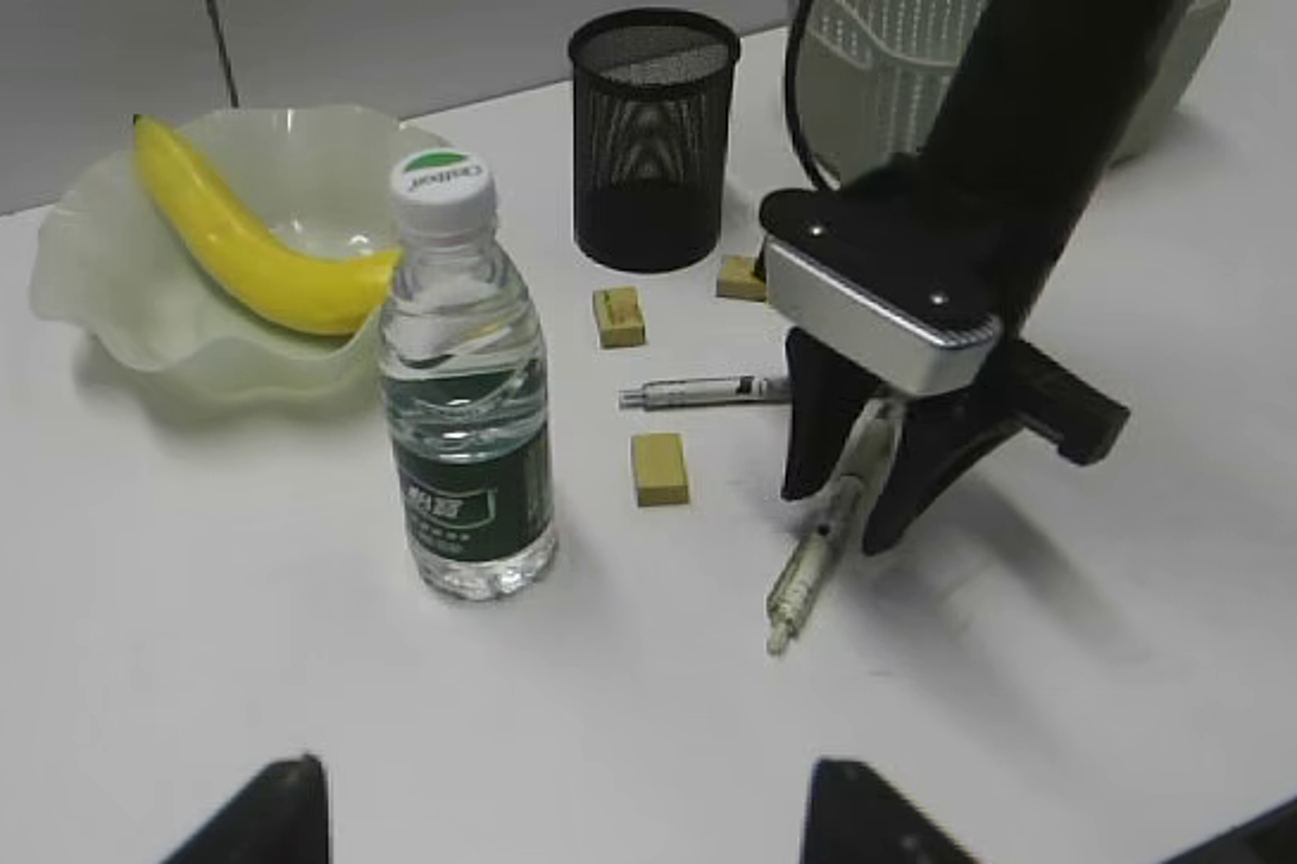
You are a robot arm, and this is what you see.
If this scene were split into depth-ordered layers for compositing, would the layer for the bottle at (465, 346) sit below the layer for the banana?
No
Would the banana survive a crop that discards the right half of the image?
Yes
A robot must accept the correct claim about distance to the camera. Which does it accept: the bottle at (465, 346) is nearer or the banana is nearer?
The bottle is nearer
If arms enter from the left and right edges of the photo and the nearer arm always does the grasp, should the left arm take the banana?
Yes
